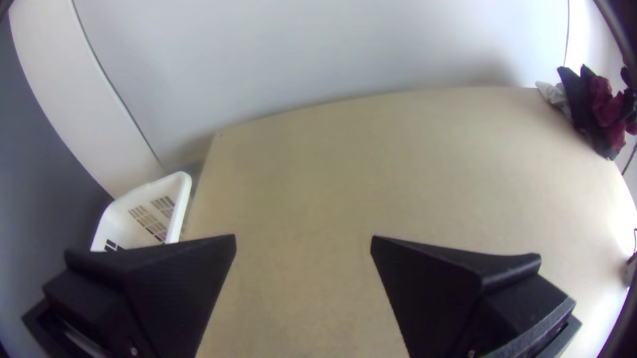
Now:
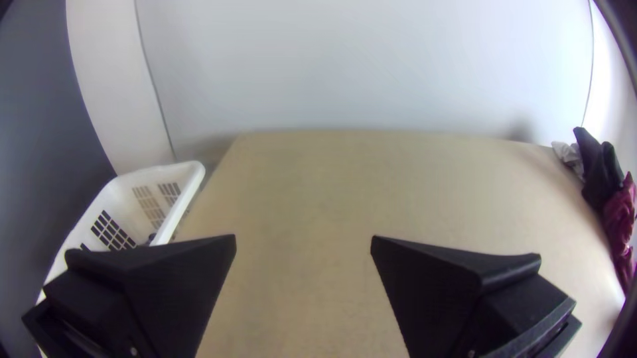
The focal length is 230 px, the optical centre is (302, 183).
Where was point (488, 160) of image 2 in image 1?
[471, 112]
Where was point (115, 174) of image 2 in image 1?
[111, 198]
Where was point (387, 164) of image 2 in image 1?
[368, 135]
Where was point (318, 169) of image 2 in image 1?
[299, 154]
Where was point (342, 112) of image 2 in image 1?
[314, 85]
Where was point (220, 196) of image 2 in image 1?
[212, 202]
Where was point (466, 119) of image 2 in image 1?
[443, 70]
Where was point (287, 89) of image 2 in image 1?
[254, 75]
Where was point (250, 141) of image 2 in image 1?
[228, 136]
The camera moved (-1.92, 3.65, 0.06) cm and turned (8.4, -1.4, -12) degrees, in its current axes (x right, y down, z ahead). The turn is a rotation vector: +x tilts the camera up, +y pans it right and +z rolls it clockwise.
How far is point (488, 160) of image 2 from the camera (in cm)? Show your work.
Match in image 1: (471, 112)
Lens distortion: too large to triangulate
Depth: about 40.7 cm
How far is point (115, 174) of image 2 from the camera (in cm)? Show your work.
Match in image 1: (111, 198)
Lens distortion: too large to triangulate
Depth: about 99.9 cm
